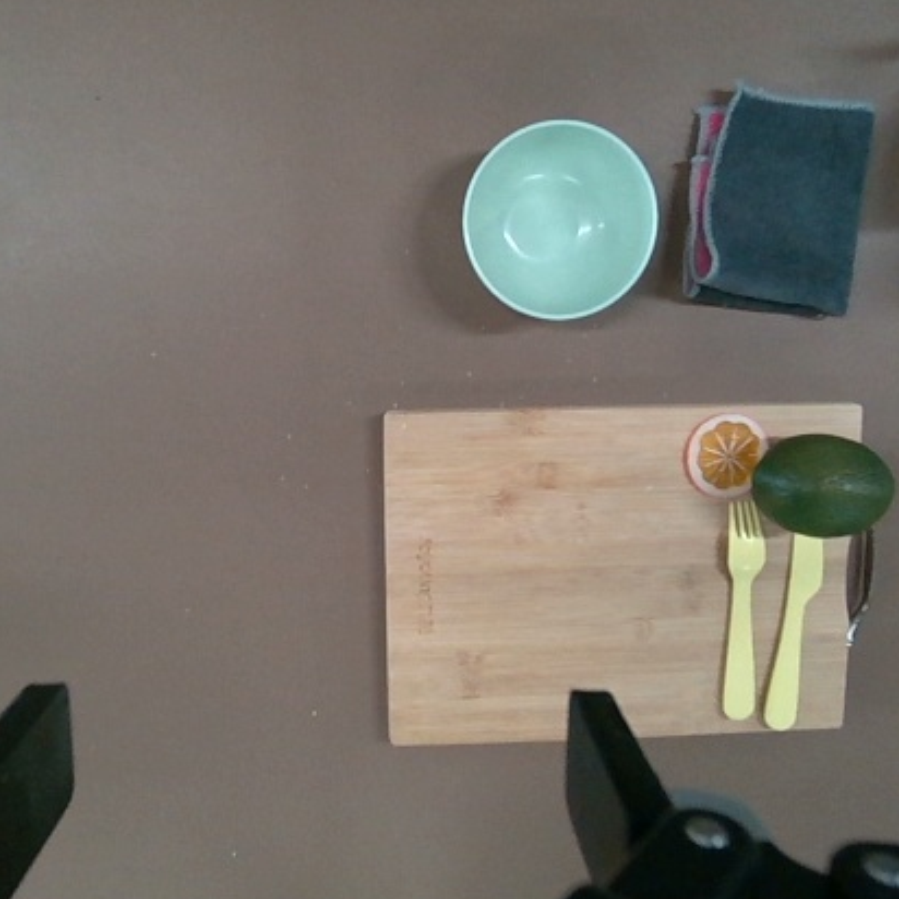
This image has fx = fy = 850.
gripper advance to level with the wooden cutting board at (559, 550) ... 16.0 in
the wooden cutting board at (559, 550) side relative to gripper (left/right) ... Right
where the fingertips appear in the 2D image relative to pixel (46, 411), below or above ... Below
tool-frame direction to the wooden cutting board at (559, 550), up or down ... Down
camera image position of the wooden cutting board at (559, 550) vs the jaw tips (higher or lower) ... Higher
